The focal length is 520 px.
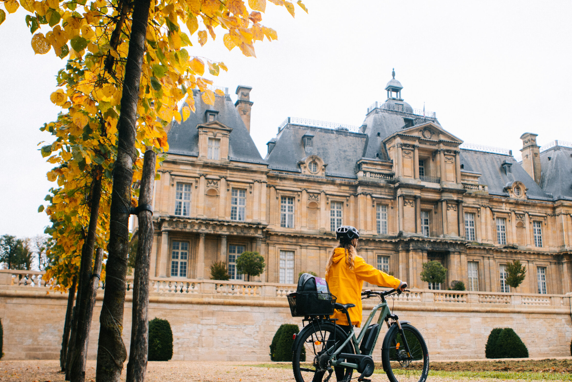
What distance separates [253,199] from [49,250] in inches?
829

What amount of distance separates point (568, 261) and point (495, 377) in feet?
117

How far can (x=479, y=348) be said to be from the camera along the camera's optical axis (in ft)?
73.1

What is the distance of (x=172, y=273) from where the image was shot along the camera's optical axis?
30886 millimetres

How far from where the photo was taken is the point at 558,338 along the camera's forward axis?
77.6 feet

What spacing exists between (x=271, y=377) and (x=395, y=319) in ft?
12.3

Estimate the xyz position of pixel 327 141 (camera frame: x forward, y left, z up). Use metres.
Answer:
(37.24, -3.03, 3.54)

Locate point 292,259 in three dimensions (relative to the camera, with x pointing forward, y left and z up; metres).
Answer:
(33.62, -0.51, -4.33)

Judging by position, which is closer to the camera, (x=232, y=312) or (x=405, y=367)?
(x=405, y=367)

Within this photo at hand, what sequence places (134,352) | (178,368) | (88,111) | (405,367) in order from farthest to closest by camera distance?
(178,368)
(405,367)
(88,111)
(134,352)

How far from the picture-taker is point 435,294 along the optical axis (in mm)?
22911

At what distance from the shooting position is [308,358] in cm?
2060

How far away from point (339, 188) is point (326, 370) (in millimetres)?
29700

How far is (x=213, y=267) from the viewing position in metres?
28.7

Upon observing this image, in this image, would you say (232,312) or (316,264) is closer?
(232,312)

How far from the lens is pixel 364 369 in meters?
5.63

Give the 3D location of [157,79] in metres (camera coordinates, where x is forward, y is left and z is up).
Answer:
(4.29, 1.01, 0.89)

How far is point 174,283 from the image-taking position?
67.9 feet

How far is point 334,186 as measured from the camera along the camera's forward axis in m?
35.0

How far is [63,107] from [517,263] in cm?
3318

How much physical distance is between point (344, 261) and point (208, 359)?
15.3 metres

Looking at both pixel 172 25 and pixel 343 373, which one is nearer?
pixel 172 25

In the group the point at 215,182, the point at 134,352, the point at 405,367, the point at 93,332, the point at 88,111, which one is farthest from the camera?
the point at 215,182
